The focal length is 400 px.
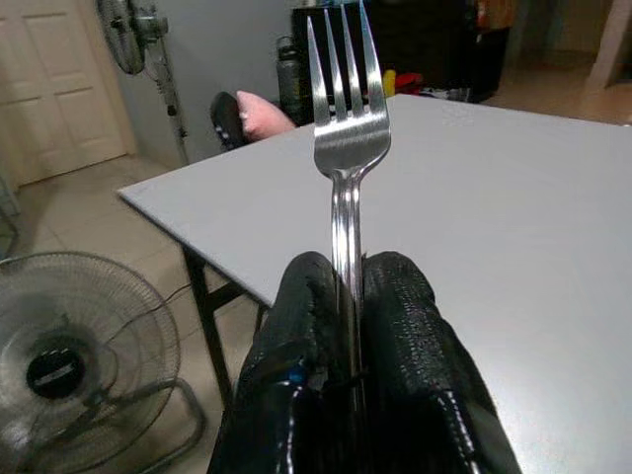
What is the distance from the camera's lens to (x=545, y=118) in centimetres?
78.5

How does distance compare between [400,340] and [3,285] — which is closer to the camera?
[400,340]

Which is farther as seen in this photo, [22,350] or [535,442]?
[22,350]

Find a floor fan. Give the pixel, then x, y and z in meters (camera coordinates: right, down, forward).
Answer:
(70, 355), at (-0.475, 0.236, 0.770)

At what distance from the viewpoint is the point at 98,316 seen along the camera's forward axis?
2.694 ft

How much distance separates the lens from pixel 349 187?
0.373ft

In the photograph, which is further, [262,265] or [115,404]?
[115,404]

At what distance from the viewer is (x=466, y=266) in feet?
1.248

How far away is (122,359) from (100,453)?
0.654ft

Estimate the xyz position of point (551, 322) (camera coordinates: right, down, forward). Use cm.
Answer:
(18.5, 7.0, 31.4)

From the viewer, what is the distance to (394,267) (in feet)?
0.281

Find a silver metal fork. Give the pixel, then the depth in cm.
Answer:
(345, 147), 12.3 cm

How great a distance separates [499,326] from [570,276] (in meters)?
0.099

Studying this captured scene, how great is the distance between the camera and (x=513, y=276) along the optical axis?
363 millimetres

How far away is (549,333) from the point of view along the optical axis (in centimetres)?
30.5

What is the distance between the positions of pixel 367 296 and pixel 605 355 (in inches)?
11.41

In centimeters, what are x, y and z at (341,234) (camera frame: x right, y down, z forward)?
(0.6, 0.0, 10.2)

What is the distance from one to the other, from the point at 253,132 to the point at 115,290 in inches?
18.75

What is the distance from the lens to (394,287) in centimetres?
7.7
